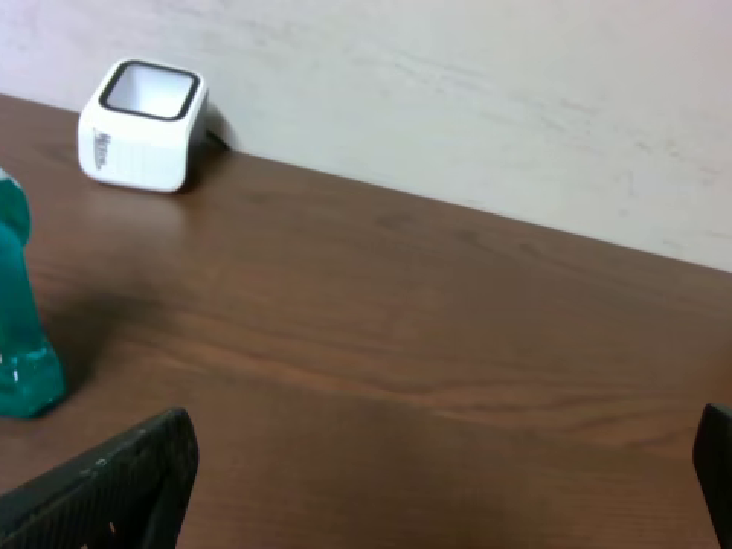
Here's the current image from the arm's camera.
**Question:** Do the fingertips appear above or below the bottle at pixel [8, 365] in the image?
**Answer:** The fingertips appear below the bottle at pixel [8, 365] in the image.

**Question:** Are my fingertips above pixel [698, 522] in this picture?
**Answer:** Yes.

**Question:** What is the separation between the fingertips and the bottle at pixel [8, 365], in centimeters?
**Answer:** I'd put it at 23.4 cm.

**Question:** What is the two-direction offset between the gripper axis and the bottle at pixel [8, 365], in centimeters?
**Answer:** Move 19.7 cm to the left and 6.0 cm down.

